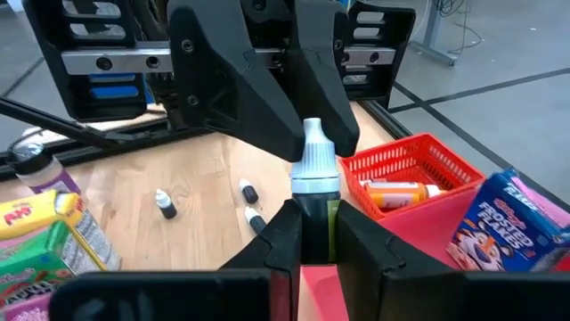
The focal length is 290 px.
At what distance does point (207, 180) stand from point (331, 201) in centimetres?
40.9

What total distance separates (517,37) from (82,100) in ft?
12.849

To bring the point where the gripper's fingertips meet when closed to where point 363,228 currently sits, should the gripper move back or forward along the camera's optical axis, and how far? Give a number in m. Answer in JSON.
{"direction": "back", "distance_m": 0.030}

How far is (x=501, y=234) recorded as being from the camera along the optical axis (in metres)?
0.261

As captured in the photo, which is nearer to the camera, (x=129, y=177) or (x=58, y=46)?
(x=58, y=46)

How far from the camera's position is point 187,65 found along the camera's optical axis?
0.411 ft

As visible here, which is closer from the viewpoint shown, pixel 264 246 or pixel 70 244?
pixel 264 246

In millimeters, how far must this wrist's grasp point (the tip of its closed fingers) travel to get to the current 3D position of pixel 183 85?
80

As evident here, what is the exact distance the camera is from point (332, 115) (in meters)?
0.101

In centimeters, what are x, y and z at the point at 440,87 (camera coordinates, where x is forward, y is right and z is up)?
(230.6, 124.1, 59.6)

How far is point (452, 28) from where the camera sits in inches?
126.88

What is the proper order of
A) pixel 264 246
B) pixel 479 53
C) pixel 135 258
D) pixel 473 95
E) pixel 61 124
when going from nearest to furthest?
1. pixel 264 246
2. pixel 135 258
3. pixel 61 124
4. pixel 473 95
5. pixel 479 53

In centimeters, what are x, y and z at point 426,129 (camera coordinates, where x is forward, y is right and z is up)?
(190.7, 92.9, 21.4)

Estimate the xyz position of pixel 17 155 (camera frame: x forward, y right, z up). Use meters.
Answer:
(0.382, -0.360, 0.008)

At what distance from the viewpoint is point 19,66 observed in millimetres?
3260

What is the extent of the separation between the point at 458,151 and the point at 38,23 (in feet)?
6.442

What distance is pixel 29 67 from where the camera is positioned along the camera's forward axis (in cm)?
324.1

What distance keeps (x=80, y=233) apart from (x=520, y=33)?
404.9 centimetres

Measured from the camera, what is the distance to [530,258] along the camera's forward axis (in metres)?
0.237

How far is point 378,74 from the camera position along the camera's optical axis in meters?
0.190

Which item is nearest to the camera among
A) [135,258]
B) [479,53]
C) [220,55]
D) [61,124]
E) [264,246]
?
[264,246]

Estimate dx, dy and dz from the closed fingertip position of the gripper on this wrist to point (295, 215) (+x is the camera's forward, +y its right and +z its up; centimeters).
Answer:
(-1.9, -0.8, 0.2)

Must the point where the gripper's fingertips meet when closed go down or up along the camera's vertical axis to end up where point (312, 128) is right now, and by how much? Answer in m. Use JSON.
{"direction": "up", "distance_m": 0.030}

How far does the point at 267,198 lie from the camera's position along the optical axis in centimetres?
43.6

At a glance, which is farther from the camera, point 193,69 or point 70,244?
point 70,244

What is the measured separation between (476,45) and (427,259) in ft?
11.754

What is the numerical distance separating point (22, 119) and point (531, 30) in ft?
13.599
